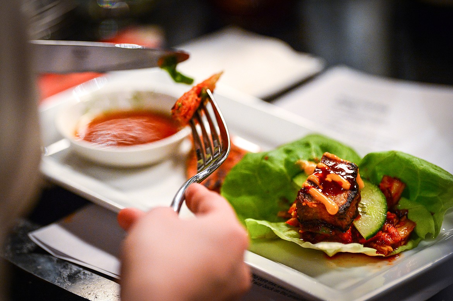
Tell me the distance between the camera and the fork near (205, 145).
35.0 cm

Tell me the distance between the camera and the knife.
35.6 cm

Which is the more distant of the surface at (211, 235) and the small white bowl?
the small white bowl

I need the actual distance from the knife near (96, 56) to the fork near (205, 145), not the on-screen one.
9.5 cm

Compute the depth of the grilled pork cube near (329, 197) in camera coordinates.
30.7 cm

